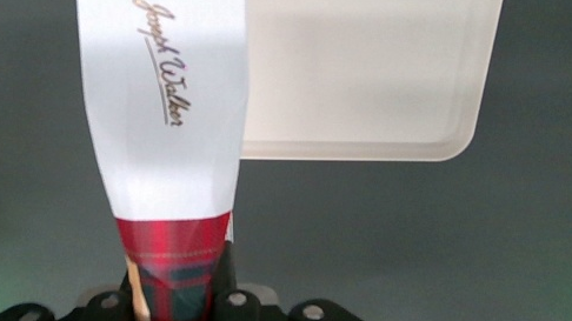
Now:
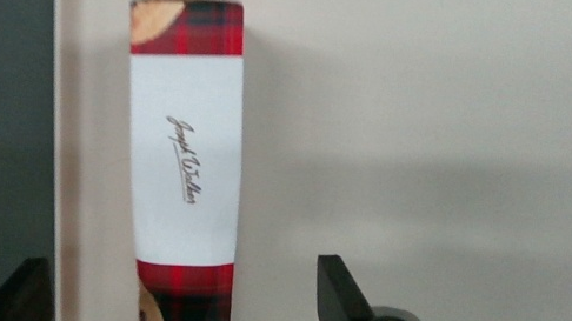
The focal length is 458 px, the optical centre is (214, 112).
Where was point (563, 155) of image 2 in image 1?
[377, 9]
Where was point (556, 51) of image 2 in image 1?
out of view
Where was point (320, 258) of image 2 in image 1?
on the gripper
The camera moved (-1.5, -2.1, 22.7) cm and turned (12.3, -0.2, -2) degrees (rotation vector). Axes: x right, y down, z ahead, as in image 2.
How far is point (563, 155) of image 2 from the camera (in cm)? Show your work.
Match in image 1: (377, 9)
Lens distortion: small
With the camera's turn undone = (377, 9) rotated by (-12.3, 0.2, 2) degrees = (377, 115)
Disparity in x = 377 - 563 = -186 px
Pixels from centre = 377 - 214 = 163 px
Depth = (focal length * move right - pixels from centre * move ahead) / disparity = (458 * (-1.5) - 163 * 22.7) / (-186) = (-687 - 3700.1) / (-186) = -4387.1 / (-186) = 23.6 cm
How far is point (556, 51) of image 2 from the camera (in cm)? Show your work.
Match in image 1: out of view, so can't triangulate
Estimated depth ≈ 22.7 cm
